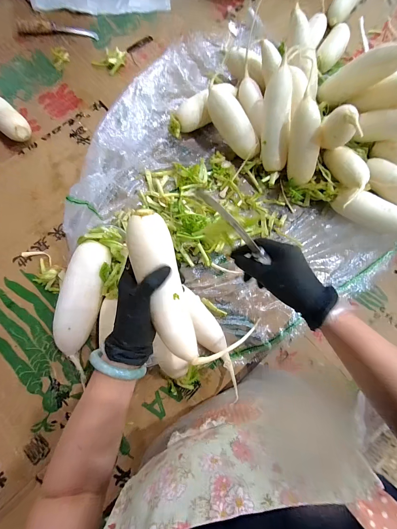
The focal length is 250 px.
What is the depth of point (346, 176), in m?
0.468
